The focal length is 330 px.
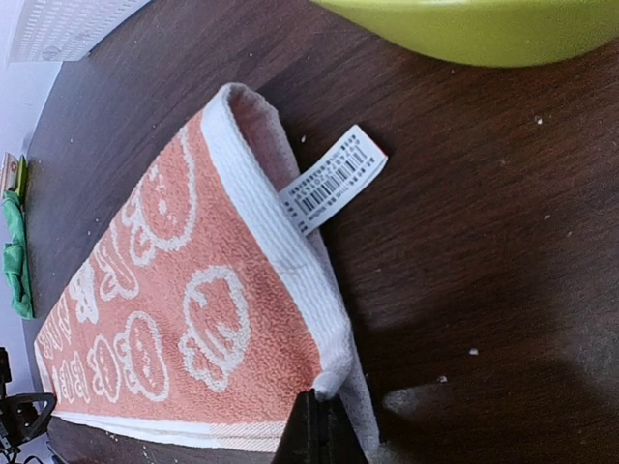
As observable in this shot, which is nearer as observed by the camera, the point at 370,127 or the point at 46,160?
the point at 370,127

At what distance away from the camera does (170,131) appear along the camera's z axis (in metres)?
0.159

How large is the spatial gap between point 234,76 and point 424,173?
0.318 feet

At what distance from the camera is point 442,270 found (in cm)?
8.2

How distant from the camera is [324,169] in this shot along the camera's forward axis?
99mm

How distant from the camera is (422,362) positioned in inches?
3.28

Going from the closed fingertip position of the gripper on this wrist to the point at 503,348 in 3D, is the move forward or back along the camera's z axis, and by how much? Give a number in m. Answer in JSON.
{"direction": "back", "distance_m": 0.021}

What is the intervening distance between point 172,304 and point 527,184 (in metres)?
0.132

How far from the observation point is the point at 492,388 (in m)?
0.072

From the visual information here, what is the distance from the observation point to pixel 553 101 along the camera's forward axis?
6.6 centimetres

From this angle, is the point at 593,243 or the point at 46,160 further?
the point at 46,160

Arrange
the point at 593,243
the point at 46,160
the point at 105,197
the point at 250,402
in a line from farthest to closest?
the point at 46,160 → the point at 105,197 → the point at 250,402 → the point at 593,243

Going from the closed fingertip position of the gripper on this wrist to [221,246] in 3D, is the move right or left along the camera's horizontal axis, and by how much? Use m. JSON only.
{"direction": "left", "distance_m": 0.031}

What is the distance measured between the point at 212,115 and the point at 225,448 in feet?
0.440

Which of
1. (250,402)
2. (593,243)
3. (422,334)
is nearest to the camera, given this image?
(593,243)

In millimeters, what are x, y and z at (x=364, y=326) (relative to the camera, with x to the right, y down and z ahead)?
(15, 29, 94)

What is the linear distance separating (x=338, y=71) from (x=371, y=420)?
0.114 metres

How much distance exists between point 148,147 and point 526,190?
18.7cm

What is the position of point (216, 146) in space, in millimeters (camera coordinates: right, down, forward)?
(-30, -26, 96)

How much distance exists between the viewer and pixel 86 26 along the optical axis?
211mm

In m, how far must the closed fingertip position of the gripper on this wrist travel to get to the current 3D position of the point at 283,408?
0.014

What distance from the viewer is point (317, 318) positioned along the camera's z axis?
93 mm

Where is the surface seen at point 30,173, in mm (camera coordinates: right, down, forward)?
(-598, -119, 503)

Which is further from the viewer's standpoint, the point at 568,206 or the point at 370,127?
the point at 370,127

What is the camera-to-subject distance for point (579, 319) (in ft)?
0.200

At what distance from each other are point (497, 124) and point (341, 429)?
8.7cm

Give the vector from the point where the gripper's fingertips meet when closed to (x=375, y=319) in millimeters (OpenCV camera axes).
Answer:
(16, -28, 0)
